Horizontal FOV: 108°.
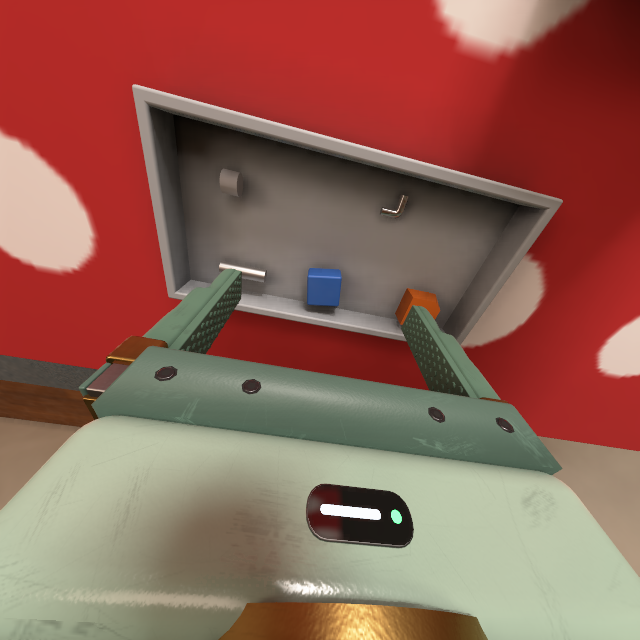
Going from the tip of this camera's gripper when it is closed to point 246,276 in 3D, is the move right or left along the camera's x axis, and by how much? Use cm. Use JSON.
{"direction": "left", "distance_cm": 7.1}

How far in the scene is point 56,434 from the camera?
5.630 feet

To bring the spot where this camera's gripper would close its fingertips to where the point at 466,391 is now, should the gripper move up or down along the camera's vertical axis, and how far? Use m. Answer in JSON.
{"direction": "down", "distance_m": 0.041}

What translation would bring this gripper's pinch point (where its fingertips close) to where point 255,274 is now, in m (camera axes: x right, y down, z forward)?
(-0.063, -0.029, 0.056)

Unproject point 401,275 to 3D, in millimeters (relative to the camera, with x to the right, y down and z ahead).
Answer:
(77, -42, 218)

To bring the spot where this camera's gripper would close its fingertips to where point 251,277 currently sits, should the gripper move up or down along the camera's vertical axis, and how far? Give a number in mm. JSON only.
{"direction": "up", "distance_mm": 26}

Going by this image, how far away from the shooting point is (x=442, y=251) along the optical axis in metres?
0.205

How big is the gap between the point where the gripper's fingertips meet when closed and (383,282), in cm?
9.3

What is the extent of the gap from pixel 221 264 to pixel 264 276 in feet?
0.127

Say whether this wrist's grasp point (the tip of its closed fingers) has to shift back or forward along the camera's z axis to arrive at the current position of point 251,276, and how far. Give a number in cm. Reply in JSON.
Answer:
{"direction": "forward", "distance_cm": 5.6}

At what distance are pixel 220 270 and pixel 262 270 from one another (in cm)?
3.7

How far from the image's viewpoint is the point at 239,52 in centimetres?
14.6

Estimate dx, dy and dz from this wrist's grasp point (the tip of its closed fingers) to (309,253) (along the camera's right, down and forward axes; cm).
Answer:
(-1.4, -4.8, 5.6)

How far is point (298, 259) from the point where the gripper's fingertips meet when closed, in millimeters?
77

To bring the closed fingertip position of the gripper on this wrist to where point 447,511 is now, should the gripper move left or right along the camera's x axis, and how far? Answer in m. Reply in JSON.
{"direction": "right", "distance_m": 0.020}

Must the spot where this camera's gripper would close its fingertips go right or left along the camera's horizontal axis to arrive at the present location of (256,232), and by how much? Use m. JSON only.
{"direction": "left", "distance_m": 0.059}

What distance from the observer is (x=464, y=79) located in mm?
150

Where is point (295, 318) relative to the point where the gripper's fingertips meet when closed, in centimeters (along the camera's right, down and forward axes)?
(-2.7, 1.1, 6.2)

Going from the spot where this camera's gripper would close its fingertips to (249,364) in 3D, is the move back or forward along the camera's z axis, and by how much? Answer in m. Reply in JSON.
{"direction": "back", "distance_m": 0.088}
